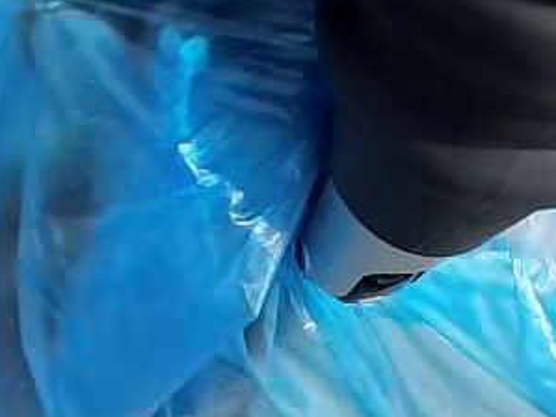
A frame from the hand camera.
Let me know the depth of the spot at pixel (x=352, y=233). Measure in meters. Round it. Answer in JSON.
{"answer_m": 0.09}
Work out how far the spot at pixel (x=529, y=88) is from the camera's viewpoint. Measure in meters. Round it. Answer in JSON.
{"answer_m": 0.06}
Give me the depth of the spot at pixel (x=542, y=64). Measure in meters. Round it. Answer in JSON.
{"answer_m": 0.06}
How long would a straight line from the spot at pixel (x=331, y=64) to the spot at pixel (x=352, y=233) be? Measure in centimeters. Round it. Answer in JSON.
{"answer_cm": 3}
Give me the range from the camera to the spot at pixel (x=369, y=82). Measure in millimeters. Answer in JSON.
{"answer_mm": 74}
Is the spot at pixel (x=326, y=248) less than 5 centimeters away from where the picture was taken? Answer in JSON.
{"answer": false}
